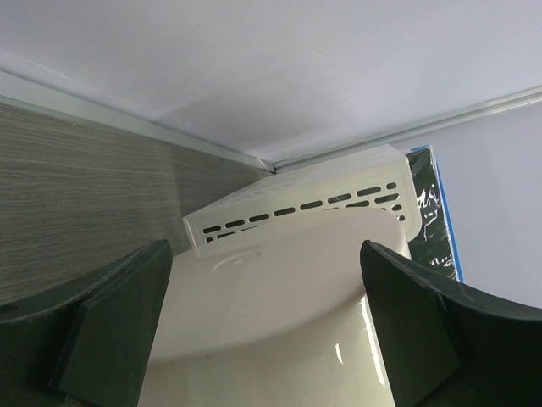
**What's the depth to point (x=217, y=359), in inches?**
approximately 5.3 in

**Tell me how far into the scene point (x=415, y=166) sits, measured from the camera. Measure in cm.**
approximately 39.4 cm

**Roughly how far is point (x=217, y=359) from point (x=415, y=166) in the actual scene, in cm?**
approximately 34.1 cm

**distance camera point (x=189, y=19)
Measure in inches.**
approximately 10.2 in

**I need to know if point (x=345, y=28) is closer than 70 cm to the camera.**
yes

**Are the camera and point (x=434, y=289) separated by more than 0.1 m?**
no

